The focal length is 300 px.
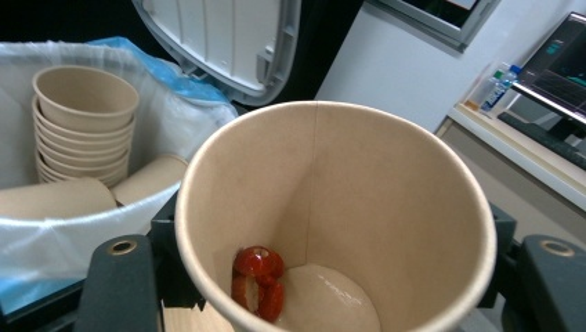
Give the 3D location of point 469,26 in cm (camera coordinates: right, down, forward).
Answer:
(69.7, -54.7, 117.3)

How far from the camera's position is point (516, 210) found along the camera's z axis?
1164mm

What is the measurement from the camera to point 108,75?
277mm

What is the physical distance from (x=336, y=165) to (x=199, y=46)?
221mm

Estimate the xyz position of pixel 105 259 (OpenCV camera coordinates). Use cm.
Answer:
(-3.8, 1.9, 6.1)

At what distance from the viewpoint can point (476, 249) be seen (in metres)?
0.07

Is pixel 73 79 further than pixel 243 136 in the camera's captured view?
Yes

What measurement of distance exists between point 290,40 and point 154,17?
0.566ft

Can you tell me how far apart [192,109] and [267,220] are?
0.20 metres

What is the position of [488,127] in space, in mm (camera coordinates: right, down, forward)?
(791, -153, 1200)

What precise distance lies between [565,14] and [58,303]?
183.1 cm

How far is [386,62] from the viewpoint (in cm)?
145.2

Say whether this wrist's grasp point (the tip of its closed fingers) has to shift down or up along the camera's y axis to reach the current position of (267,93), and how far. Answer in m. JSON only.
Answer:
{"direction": "up", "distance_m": 0.068}

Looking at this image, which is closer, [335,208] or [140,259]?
[140,259]

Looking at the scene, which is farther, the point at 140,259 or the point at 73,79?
the point at 73,79

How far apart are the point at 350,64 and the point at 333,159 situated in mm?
1614

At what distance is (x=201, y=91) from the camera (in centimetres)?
28.0

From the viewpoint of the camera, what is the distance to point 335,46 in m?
1.41

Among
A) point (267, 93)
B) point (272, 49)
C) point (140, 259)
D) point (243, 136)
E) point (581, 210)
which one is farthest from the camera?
point (581, 210)

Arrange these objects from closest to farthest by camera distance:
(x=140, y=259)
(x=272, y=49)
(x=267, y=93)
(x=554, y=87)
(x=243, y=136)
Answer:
(x=140, y=259)
(x=243, y=136)
(x=272, y=49)
(x=267, y=93)
(x=554, y=87)

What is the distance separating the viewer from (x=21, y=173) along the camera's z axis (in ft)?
0.93

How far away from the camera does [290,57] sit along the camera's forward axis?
0.687 feet

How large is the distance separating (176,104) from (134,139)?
8.2 centimetres

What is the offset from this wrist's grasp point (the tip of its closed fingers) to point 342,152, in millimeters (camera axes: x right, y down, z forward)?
(10, -11, 1)

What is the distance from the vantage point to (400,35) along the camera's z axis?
1.38 metres

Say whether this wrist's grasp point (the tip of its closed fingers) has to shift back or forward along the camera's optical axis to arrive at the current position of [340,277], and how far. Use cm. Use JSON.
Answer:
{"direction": "forward", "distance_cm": 3.7}

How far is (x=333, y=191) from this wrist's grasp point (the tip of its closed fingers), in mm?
18
